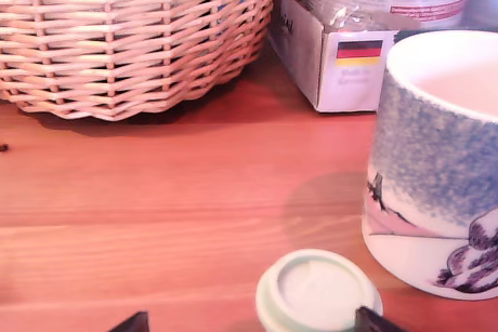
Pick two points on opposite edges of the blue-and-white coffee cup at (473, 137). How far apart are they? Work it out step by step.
Physical size ≈ 10.9 cm
Edges: (461, 298), (482, 31)
Size in the image = √((482 - 461)² + (298 - 31)²) = 268 px
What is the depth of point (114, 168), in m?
0.268
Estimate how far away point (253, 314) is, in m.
0.190
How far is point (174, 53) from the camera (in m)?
0.267
